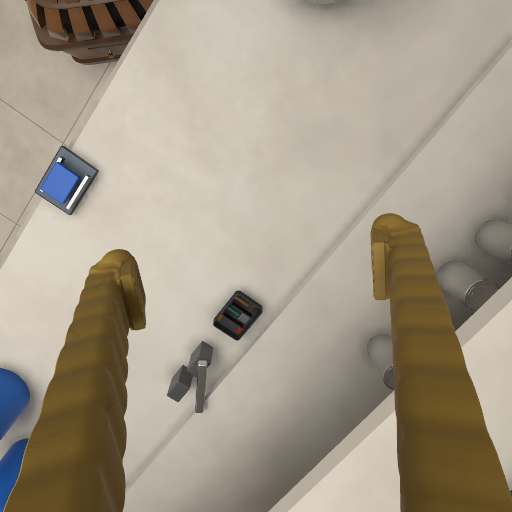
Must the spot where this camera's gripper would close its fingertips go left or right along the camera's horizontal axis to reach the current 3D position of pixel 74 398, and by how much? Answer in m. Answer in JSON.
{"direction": "left", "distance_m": 0.050}

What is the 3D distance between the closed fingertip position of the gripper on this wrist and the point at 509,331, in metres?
0.36

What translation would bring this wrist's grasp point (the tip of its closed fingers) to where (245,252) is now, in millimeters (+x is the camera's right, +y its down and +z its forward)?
(-27, -13, 753)

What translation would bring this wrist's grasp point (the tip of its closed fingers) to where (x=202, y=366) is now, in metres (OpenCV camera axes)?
(-0.139, 0.285, 0.742)

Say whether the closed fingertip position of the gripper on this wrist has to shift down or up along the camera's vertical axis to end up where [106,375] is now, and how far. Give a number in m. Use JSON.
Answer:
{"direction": "down", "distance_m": 0.034}

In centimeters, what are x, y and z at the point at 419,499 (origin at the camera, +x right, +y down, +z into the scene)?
(2.9, 4.3, 6.5)

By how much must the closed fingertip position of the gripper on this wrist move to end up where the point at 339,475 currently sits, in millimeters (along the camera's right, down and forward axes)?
(110, 283, 254)

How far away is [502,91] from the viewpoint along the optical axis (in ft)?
2.65

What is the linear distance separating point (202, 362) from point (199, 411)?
0.16 meters

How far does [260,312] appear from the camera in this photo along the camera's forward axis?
40.07 inches

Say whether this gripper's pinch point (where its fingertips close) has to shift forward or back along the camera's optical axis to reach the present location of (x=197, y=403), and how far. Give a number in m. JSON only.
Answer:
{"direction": "forward", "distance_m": 0.789}

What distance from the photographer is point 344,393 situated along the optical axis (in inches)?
41.41

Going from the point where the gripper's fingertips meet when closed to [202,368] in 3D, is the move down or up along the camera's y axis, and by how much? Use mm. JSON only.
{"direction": "down", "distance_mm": 291}

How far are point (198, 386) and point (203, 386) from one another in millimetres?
13

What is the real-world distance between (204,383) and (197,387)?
0.02 meters

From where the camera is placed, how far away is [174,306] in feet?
3.39

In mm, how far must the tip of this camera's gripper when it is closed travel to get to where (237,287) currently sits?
790

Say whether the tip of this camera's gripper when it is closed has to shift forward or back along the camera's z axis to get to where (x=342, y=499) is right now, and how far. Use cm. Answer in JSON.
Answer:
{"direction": "forward", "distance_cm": 26.8}

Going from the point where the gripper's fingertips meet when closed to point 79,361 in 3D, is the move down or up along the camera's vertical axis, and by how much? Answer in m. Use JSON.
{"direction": "down", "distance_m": 0.031}

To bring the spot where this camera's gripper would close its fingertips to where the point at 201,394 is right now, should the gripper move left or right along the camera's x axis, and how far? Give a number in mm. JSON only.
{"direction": "left", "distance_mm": 147}
